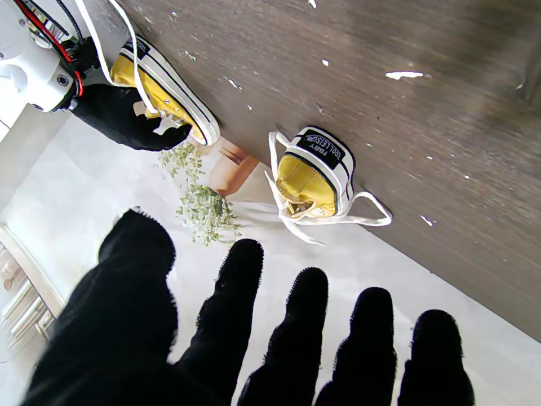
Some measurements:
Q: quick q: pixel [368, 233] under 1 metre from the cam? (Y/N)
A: Y.
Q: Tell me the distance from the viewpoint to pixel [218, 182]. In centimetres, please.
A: 64.4 centimetres.
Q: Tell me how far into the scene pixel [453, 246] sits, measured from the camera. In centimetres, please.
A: 32.8 centimetres.
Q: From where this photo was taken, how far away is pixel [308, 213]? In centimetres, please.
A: 32.4 centimetres.
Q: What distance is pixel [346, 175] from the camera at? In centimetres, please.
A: 29.0 centimetres.
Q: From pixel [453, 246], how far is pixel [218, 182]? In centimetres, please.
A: 44.9 centimetres.
